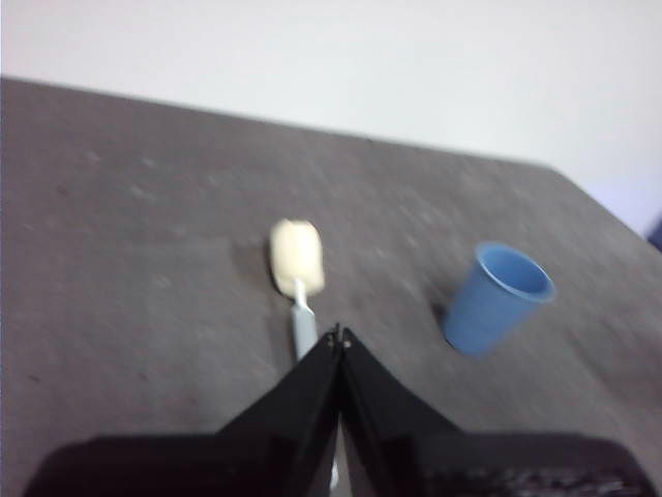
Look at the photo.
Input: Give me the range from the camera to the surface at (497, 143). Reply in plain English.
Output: Roughly 1.063 m.
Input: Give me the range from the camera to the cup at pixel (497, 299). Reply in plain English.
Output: Roughly 0.460 m.
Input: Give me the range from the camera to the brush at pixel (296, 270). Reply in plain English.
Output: Roughly 0.481 m.
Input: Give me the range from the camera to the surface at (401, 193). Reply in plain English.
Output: Roughly 0.785 m.
